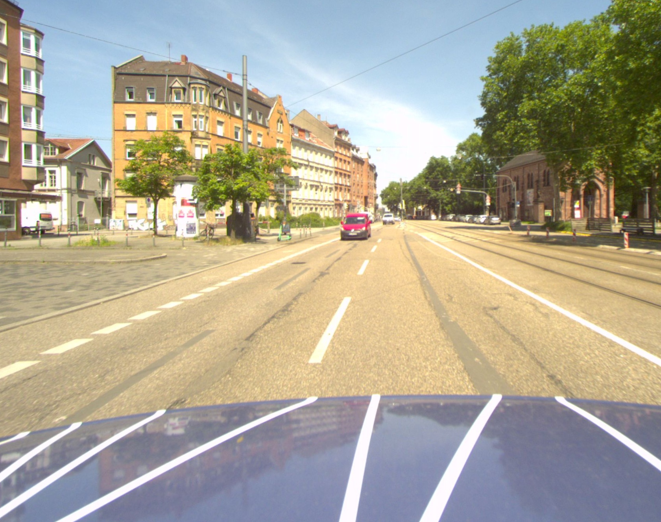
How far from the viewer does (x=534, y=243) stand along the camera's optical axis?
60.0 feet

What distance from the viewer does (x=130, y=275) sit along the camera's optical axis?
12181mm

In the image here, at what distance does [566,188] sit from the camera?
122 ft

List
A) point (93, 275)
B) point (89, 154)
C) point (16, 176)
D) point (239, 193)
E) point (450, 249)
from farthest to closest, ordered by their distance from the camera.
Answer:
point (89, 154) → point (16, 176) → point (239, 193) → point (450, 249) → point (93, 275)

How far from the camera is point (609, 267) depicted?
32.1 feet

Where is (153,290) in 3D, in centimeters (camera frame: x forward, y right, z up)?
(960, -421, -66)

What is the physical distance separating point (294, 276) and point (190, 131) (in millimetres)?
39304

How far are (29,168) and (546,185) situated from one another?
2248 inches

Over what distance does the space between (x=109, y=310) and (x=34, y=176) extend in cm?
2795

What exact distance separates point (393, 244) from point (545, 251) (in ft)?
24.6

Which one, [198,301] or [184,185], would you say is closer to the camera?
[198,301]

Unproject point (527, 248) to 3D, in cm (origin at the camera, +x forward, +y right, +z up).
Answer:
(1551, 914, 54)

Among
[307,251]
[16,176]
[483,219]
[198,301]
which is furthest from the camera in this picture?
[483,219]

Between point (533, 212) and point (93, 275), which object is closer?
point (93, 275)

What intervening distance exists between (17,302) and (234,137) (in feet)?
141

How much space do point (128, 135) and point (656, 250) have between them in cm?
4987

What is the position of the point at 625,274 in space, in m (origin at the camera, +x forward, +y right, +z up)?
(8.68, 7.89, -0.40)

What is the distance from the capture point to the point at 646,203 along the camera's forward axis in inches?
1762

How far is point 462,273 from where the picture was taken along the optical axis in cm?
975

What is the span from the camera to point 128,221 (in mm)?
44995

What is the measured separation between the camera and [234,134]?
47623mm

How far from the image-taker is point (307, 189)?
64246 mm

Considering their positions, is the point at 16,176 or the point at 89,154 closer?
the point at 16,176
